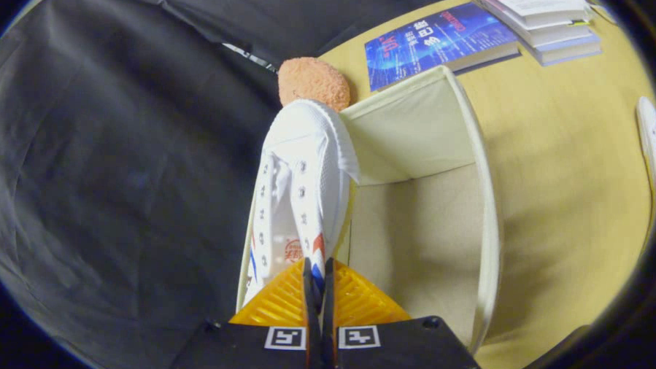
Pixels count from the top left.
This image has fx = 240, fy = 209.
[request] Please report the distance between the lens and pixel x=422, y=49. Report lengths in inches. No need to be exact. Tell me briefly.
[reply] About 12 inches.
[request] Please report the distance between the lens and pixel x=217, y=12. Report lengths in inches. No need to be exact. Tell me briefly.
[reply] About 19 inches.
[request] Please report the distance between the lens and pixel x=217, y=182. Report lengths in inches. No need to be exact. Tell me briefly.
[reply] About 23 inches.
